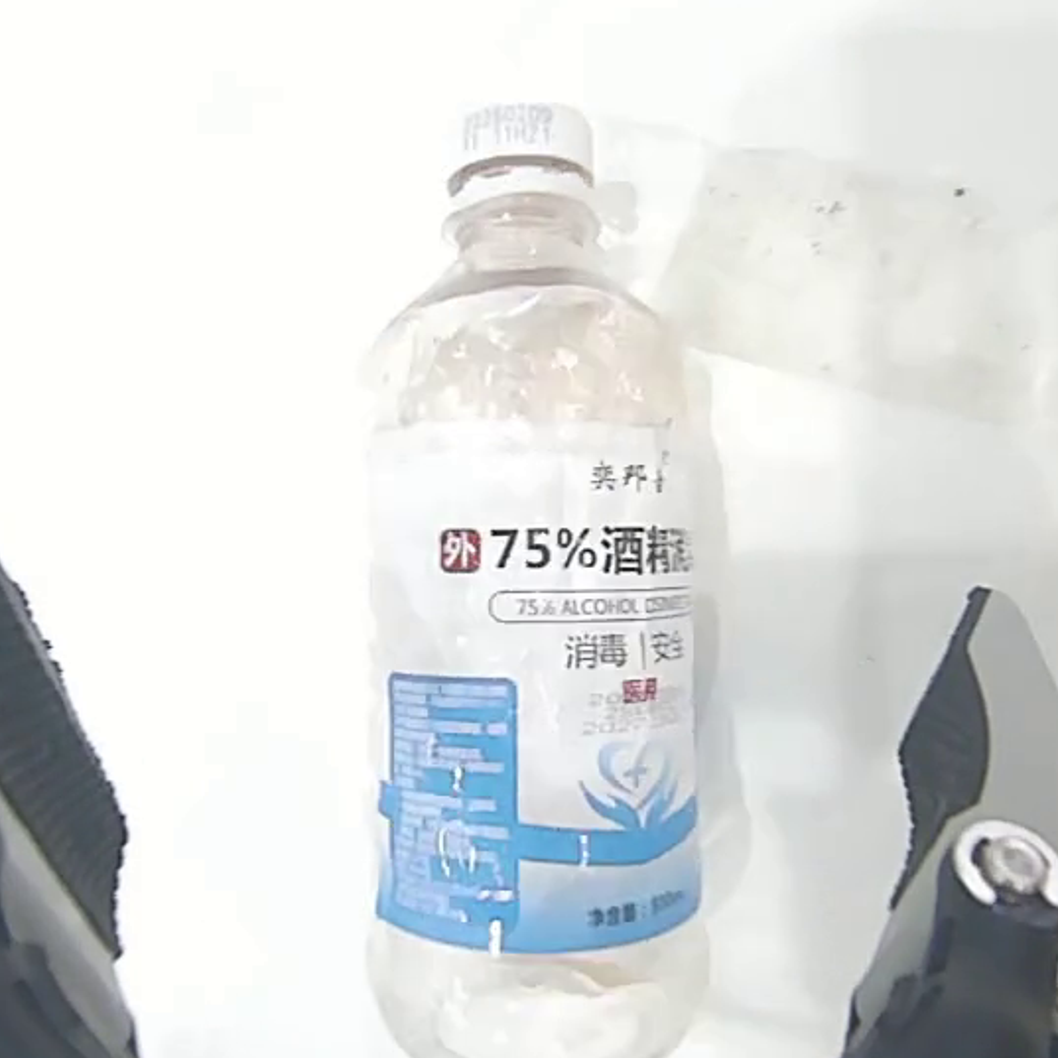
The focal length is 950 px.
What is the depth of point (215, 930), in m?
0.249
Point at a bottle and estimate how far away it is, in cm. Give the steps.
Location: (532, 481)
Edge pixels: (373, 596), (694, 596)
Apparent size = 694 − 373 = 321 px
Real size ≈ 5.7 cm
Distance = focal length × real size ÷ apparent size = 950 × 5.7 ÷ 321 = 16.9 cm
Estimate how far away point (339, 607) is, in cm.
23.6
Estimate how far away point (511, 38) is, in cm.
22.0
